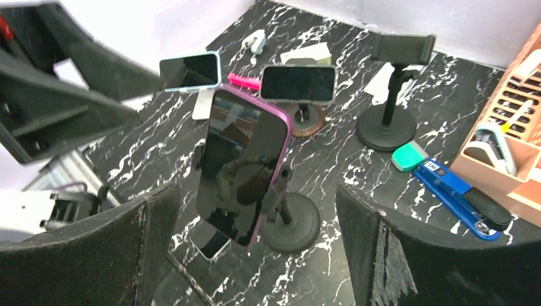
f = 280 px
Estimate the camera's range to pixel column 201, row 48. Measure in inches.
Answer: 32.5 in
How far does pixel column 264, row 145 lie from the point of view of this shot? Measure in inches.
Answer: 8.3 in
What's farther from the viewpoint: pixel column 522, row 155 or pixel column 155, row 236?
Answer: Pixel column 522, row 155
